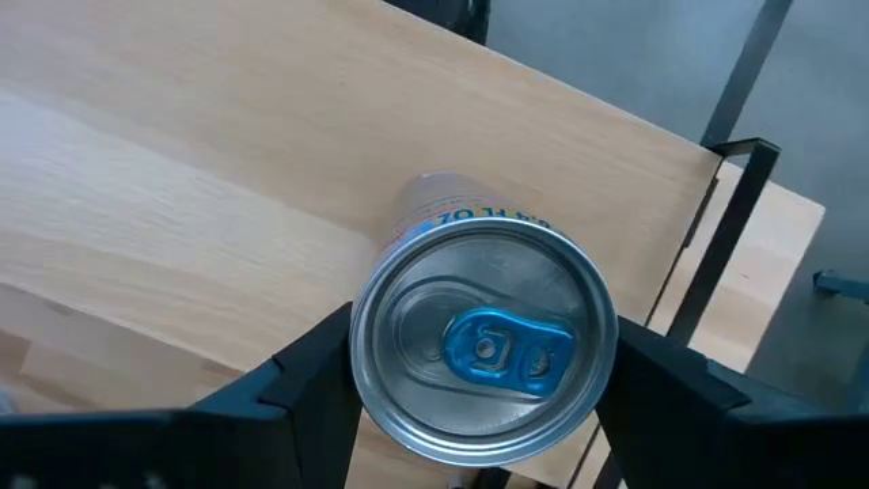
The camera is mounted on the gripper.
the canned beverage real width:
50 millimetres
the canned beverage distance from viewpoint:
84 millimetres
